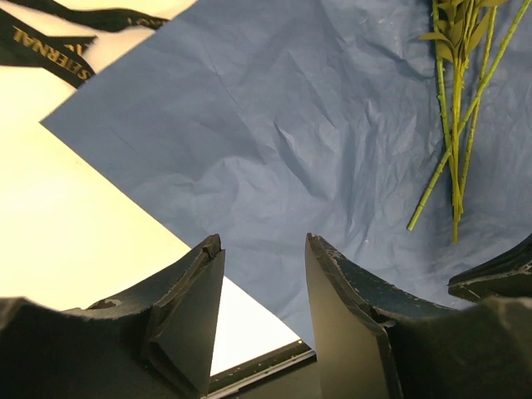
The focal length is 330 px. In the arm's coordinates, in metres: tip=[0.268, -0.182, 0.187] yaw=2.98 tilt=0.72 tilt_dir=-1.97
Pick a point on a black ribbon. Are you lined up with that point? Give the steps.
Black ribbon: pixel (111, 20)
Where the gripper would land, going straight down: (235, 196)
Gap right in the image ≈ -0.096 m
Gap up in the image ≈ 0.144 m
Image right, in the arm's axes = (cos(yaw), sin(yaw)) = (cos(2.98), sin(2.98)) = (-0.987, 0.161)
Image up, in the arm's axes = (-sin(yaw), cos(yaw)) = (-0.161, -0.987)
Move = gap right * image right + gap up * image up = -0.096 * (-0.987, 0.161) + 0.144 * (-0.161, -0.987) = (0.072, -0.158) m
Target = tip + move = (0.268, -0.182) + (0.072, -0.158) = (0.340, -0.340) m
Length of the move = sqrt(0.072^2 + (-0.158)^2) = 0.174 m
Lined up (within 0.02 m)? 0.174 >= 0.02, so no
